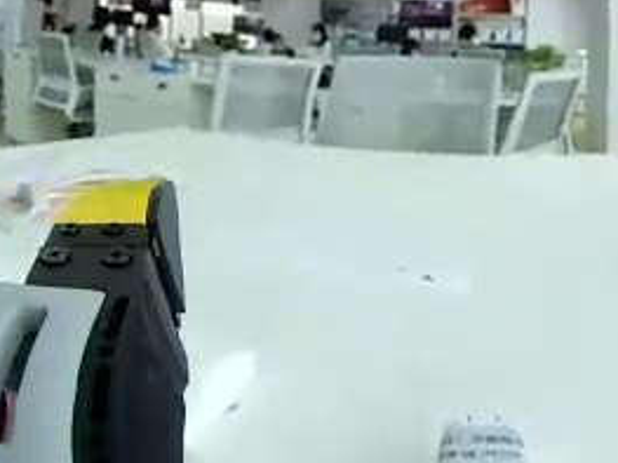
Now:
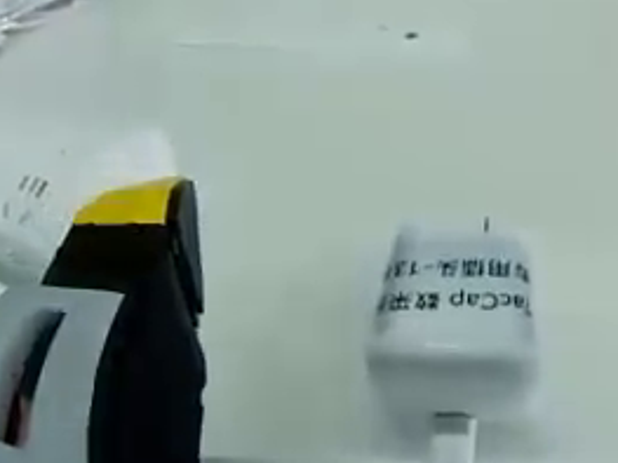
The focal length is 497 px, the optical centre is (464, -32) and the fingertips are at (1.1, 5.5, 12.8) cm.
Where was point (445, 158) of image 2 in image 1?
[461, 374]
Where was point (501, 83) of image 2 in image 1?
[505, 318]
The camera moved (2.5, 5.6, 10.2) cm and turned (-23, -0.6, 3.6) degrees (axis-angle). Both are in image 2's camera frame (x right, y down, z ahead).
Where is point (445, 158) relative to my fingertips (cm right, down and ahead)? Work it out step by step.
Match in image 1: (461, 374)
Lens distortion: too large to triangulate
Estimated depth ≈ 22.8 cm
Right of the camera ≈ -0.9 cm
Down from the camera ≈ 9.2 cm
Offset = (right, down, depth) − fingertips = (-0.9, 9.2, 22.8) − (1.1, 5.5, 12.8) = (-2.0, 3.7, 10.0) cm
Between the fingers? no
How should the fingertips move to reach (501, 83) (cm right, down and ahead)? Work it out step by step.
Match in image 1: (505, 318)
Lens distortion: too large to triangulate
Estimated depth ≈ 30.6 cm
Right of the camera = (x − centre x) × depth ÷ focal length = (501 − 464) × 30.6 ÷ 497 = 2.3 cm
Down from the camera = (y − centre y) × depth ÷ focal length = (83 − (-32)) × 30.6 ÷ 497 = 7.1 cm
Offset = (right, down, depth) − fingertips = (2.3, 7.1, 30.6) − (1.1, 5.5, 12.8) = (1.2, 1.6, 17.8) cm
Between the fingers? no
